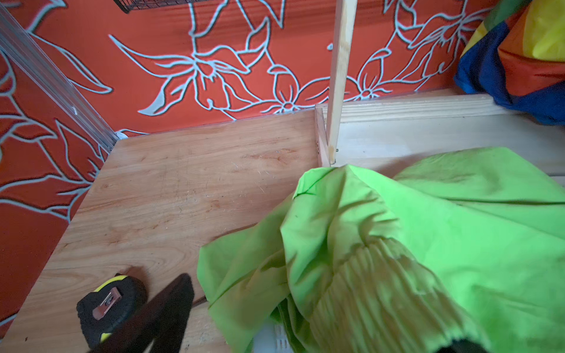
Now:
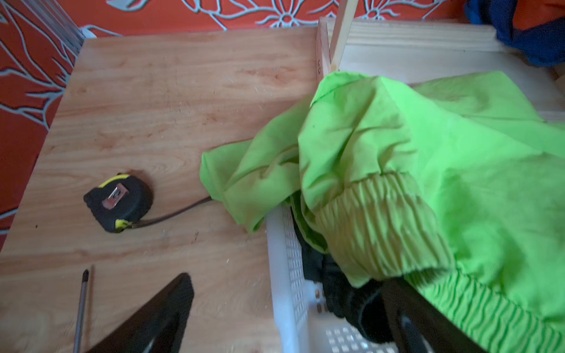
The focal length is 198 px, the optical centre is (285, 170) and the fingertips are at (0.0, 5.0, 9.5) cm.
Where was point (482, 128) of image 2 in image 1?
[488, 218]
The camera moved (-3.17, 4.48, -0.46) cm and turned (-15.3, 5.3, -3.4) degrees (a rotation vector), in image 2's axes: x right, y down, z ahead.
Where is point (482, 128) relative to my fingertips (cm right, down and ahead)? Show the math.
Match in image 1: (488, 218)
Lens distortion: small, but non-square pixels can throw off triangulation
Depth ~ 18.5 cm
Right of the camera ~ 18.4 cm
Down from the camera ~ -3.7 cm
Offset = (right, down, depth) - fingertips = (18.4, -3.7, 18.5) - (0.0, 5.0, 9.5) = (18.4, -8.7, 9.0) cm
Would the fingertips close on that exact spot? no
